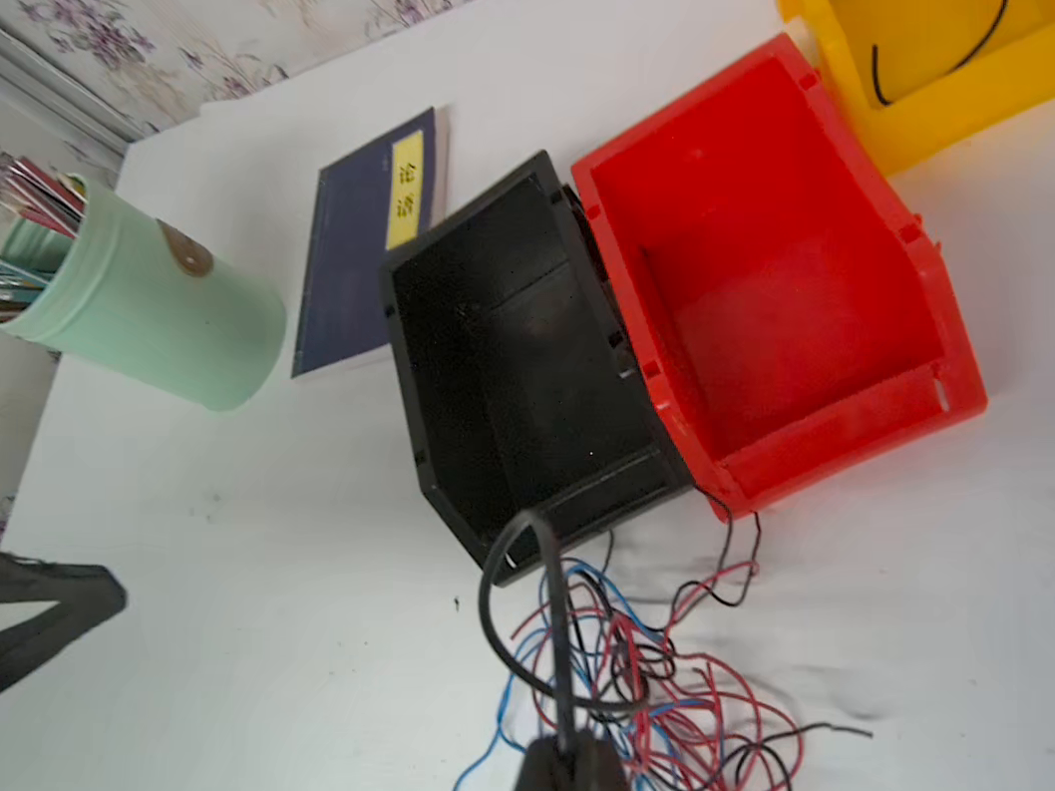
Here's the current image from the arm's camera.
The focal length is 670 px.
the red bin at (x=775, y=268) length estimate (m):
0.182
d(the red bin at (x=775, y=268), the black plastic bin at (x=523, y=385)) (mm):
159
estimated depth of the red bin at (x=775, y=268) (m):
0.365
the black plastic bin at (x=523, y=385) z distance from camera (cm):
41.4
